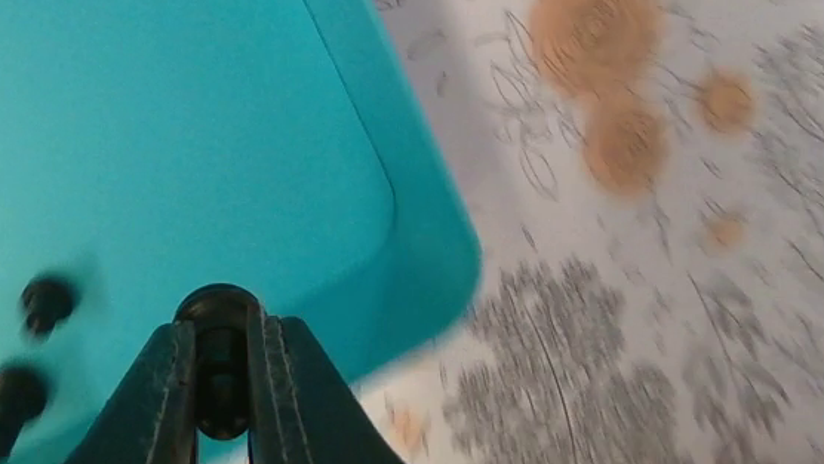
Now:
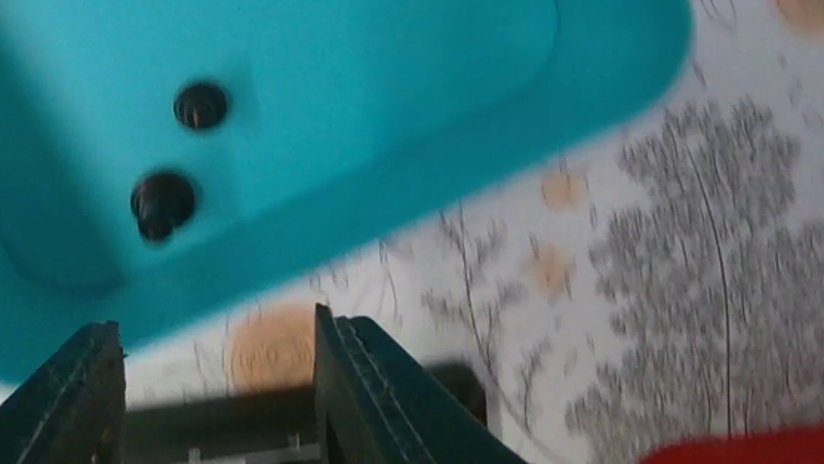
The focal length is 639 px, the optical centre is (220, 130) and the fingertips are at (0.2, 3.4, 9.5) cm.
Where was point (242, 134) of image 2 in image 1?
[93, 321]
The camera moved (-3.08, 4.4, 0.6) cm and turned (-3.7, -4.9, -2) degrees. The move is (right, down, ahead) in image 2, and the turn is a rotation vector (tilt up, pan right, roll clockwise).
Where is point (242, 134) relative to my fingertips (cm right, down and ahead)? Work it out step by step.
Match in image 1: (93, 321)
Lens distortion: small
Corrected for the turn = (93, 321) rotated by (3.7, 4.9, 2) degrees = (145, 271)
Disparity in y = 271 - 134 = 137 px
Pixels from centre = 271 - 130 = 141 px
Depth = (focal length * move down - pixels from centre * move ahead) / disparity = (639 * 4.4 - 141 * 0.6) / 137 = (2811.6 - 84.6) / 137 = 2727 / 137 = 19.9 cm
Right of the camera = (x - centre x) * depth / focal length = (242 - 220) * 19.9 / 639 = 0.7 cm
Down from the camera = (y - centre y) * depth / focal length = (134 - 130) * 19.9 / 639 = 0.1 cm
Offset = (right, down, depth) - fingertips = (0.7, 0.1, 19.9) - (0.2, 3.4, 9.5) = (0.5, -3.3, 10.4) cm
Between the fingers? no
